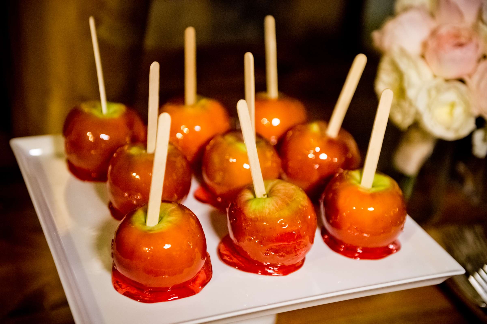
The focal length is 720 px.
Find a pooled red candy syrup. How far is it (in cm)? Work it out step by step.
Location: (161, 293)
Opposite edges: (116, 290), (209, 281)
Span in the image = sqrt((209 - 116)^2 + (290 - 281)^2) = 93 px
True span: about 7.0 cm
Distance = focal length * true span / span in the image = 720 * 7.0 / 93 = 54.2 cm
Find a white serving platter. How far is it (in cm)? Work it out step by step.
Location: (229, 285)
Opposite edges: (45, 230), (464, 271)
Span in the image = sqrt((464 - 45)^2 + (271 - 230)^2) = 421 px
True span: about 33.8 cm
Distance = focal length * true span / span in the image = 720 * 33.8 / 421 = 57.8 cm
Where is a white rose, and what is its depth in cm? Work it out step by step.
Location: (402, 84)
Opposite edges: (401, 48), (403, 129)
Span in the image = sqrt((403 - 401)^2 + (129 - 48)^2) = 81 px
True span: about 7.5 cm
Distance = focal length * true span / span in the image = 720 * 7.5 / 81 = 66.7 cm
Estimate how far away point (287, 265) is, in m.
0.578
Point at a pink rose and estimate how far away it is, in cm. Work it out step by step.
Location: (405, 31)
Opposite edges: (374, 44), (434, 20)
Span in the image = sqrt((434 - 374)^2 + (44 - 20)^2) = 65 px
True span: about 5.9 cm
Distance = focal length * true span / span in the image = 720 * 5.9 / 65 = 65.4 cm
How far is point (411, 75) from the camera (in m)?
0.647
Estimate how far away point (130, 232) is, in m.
0.532
